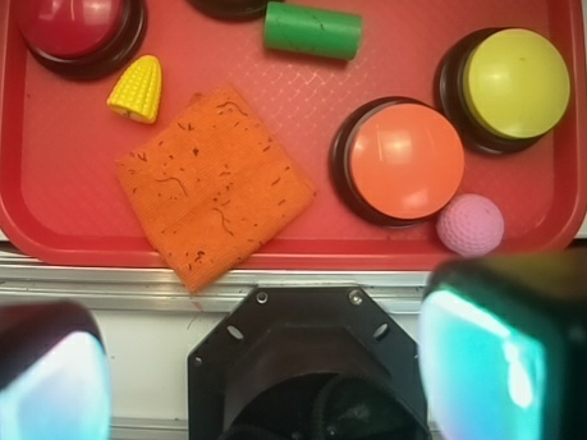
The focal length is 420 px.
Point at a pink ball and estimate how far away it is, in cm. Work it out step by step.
Pixel: (472, 223)
Edge pixels: (450, 248), (494, 204)
Apparent span = sqrt((494 - 450)^2 + (248 - 204)^2) = 62 px
Actual span ≈ 4.0 cm
Distance from the camera = focal length * actual span / apparent span = 420 * 4.0 / 62 = 27.1 cm
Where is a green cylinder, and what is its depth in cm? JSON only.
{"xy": [312, 31], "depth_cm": 26.1}
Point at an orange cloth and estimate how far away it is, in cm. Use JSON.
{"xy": [214, 186], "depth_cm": 26.7}
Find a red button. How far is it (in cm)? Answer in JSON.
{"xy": [73, 8], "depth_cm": 25.1}
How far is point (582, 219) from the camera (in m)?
0.277
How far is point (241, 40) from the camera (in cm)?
28.8
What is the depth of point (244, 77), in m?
0.287
